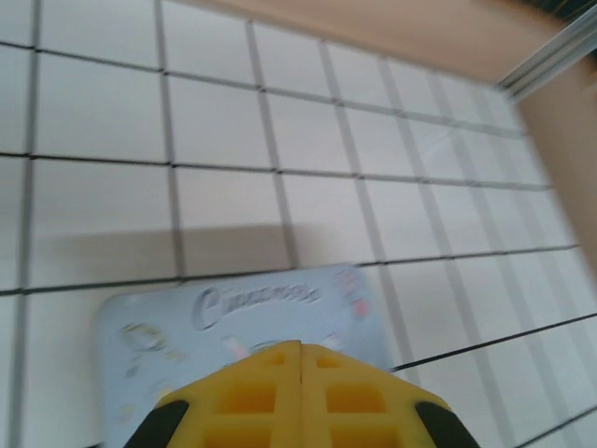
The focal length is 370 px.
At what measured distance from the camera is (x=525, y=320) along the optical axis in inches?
17.48

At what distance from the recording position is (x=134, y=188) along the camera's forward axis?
11.49 inches

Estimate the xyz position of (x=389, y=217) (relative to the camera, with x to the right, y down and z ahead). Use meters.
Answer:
(0.102, -0.010, 0.406)

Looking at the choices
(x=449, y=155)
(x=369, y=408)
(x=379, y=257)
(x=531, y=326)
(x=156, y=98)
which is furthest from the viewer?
(x=449, y=155)

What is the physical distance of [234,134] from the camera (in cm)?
35.5

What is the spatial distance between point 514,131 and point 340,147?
0.385 meters

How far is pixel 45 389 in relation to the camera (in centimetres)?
22.1

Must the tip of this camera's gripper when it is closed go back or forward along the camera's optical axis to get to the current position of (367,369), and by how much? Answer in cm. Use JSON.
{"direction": "back", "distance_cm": 1.8}

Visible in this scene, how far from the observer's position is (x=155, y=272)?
0.902 feet

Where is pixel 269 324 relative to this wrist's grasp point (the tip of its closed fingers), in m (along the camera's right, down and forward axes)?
(-0.018, 0.024, 0.126)

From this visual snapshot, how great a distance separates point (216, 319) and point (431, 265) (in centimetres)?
27.9

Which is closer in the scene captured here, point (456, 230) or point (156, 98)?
point (156, 98)

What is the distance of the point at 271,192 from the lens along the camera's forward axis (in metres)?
0.349

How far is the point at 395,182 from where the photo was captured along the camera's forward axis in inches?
17.04

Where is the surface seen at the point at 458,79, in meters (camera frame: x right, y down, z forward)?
(0.264, -0.238, 0.597)

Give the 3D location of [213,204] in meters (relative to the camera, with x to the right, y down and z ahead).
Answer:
(-0.072, -0.018, 0.317)

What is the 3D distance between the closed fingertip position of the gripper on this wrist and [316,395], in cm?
2.8

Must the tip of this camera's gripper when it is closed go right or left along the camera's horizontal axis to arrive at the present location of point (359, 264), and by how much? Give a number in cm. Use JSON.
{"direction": "right", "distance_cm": 6.0}

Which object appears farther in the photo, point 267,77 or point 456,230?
point 456,230

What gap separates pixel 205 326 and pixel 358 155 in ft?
0.935

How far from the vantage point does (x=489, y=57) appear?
2.037 ft

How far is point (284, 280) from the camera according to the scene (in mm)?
235

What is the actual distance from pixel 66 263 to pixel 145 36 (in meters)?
0.231

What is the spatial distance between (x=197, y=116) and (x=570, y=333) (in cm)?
52.6

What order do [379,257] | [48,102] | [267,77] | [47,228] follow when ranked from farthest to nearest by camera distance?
[267,77] > [379,257] > [48,102] > [47,228]

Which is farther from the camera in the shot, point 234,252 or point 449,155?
point 449,155

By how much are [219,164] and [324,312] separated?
0.171 metres
